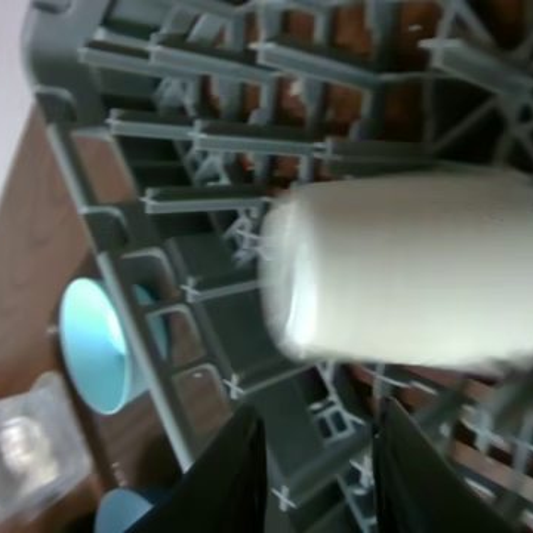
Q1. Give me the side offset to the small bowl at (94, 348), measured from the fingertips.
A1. 21.1 cm to the left to line up with the small bowl at (94, 348).

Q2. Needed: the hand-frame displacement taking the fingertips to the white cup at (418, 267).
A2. Approximately 3.3 cm to the right, 0.8 cm up and 6.4 cm forward.

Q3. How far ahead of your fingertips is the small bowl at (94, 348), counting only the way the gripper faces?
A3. The small bowl at (94, 348): 31.5 cm.

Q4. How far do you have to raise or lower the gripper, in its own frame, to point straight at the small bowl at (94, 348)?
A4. The TCP, moving up or down in the end effector's frame to center on the small bowl at (94, 348), needs to go 19.6 cm down.

